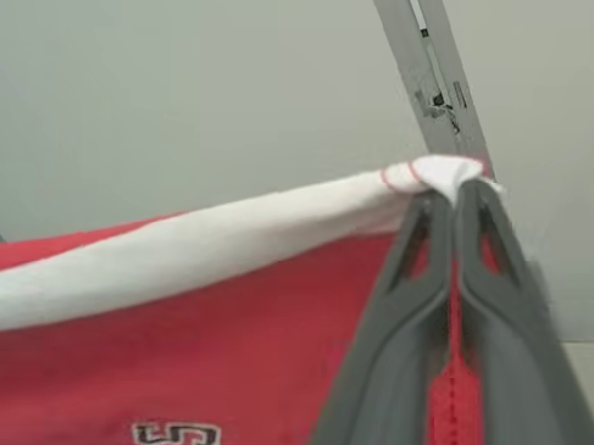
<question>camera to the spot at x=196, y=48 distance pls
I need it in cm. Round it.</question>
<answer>about 75 cm</answer>
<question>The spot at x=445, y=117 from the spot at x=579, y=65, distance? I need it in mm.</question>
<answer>about 160 mm</answer>
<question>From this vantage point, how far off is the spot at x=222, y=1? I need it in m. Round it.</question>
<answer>about 0.69 m</answer>
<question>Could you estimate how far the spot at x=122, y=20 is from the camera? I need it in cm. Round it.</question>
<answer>about 77 cm</answer>
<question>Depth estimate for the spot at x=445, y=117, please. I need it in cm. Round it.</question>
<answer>about 65 cm</answer>
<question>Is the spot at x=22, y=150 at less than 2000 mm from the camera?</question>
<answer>yep</answer>
